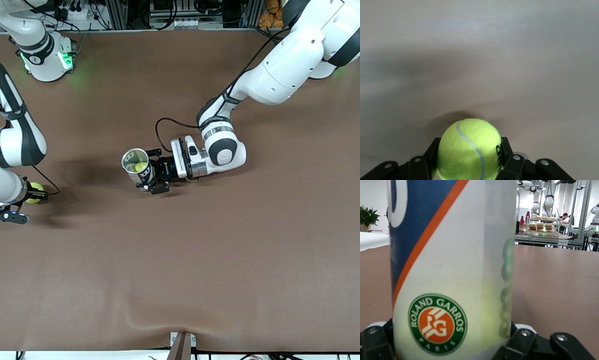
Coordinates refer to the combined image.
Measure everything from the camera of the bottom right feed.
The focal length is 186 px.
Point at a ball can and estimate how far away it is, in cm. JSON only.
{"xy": [450, 240], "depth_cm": 8.2}
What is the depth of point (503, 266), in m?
0.09
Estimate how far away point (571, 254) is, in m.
0.93
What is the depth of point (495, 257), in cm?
9.0
